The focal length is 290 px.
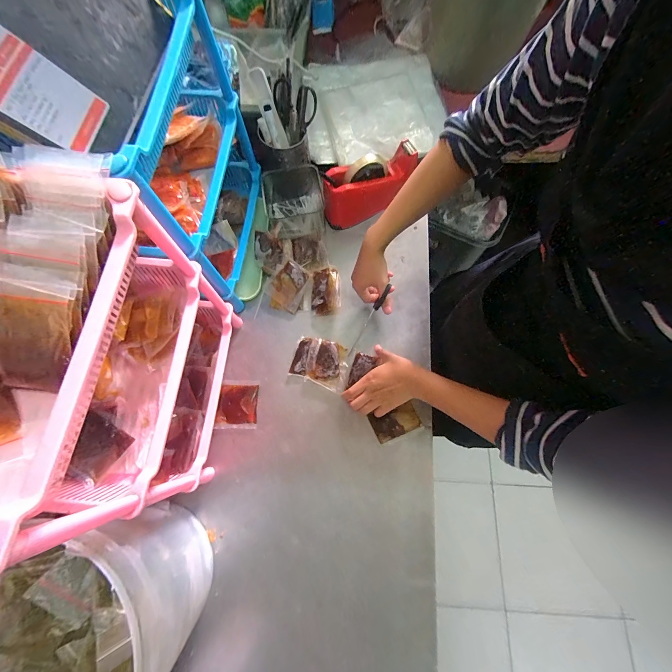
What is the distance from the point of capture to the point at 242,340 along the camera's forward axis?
0.576 meters

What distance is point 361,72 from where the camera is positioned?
71.3 centimetres

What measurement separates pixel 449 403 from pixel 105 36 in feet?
1.925

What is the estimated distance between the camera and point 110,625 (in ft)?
1.035

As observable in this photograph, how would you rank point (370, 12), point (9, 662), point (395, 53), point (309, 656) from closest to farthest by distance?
point (9, 662)
point (309, 656)
point (395, 53)
point (370, 12)

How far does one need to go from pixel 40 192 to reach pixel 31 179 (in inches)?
0.59

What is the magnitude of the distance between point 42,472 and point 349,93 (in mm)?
841

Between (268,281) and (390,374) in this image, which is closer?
(390,374)

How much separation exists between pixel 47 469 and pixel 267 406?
0.343 metres

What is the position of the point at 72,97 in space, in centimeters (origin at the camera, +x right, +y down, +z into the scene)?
(-26.5, -24.0, 29.5)

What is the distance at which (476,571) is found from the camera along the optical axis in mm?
1115

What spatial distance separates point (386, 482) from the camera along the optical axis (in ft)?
1.626

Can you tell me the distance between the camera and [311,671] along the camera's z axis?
1.417 feet

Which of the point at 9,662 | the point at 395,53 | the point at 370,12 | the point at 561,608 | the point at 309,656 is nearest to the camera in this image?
the point at 9,662

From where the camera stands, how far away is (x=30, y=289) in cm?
24.1

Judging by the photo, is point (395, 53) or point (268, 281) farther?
point (395, 53)

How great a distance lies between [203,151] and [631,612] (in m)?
1.843

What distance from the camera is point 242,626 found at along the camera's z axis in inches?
17.62

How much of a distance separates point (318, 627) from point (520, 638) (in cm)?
128.8

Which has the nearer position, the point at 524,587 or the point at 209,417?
the point at 209,417

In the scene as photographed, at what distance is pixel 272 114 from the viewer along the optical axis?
548mm

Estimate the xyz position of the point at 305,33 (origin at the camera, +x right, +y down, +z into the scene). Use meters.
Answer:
(-0.069, -0.673, 0.654)

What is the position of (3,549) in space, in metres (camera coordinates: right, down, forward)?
(-0.203, 0.130, 0.179)
